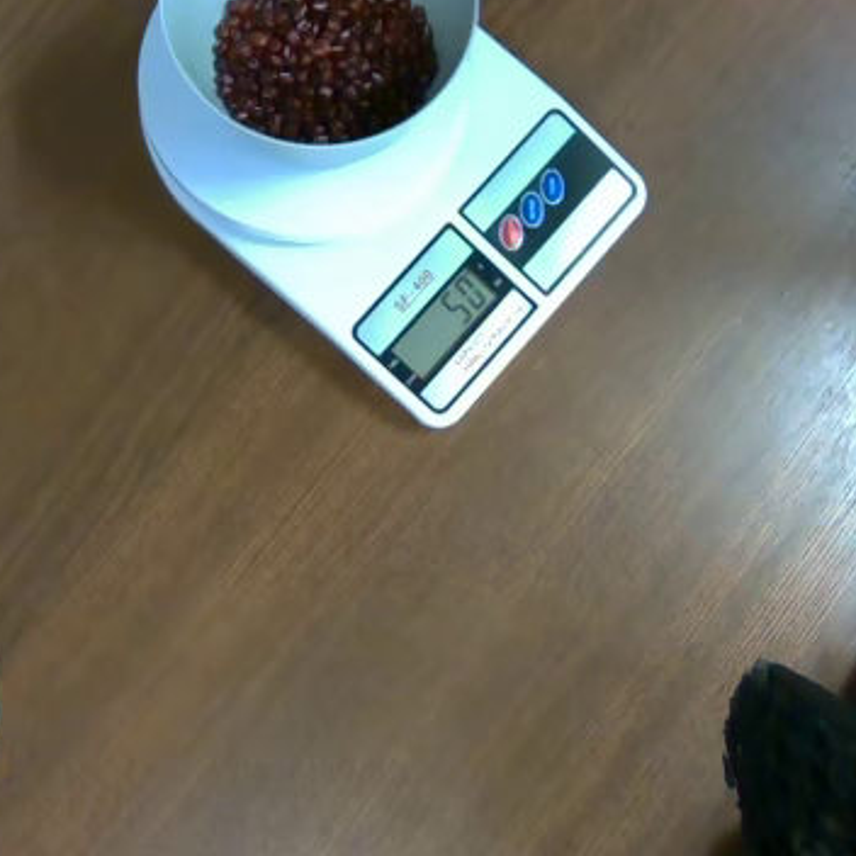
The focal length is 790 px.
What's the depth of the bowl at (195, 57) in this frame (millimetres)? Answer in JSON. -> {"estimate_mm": 320}
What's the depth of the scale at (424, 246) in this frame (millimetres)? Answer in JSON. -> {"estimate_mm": 352}
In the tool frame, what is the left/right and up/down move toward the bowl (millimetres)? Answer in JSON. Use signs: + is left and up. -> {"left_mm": 72, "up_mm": 64}
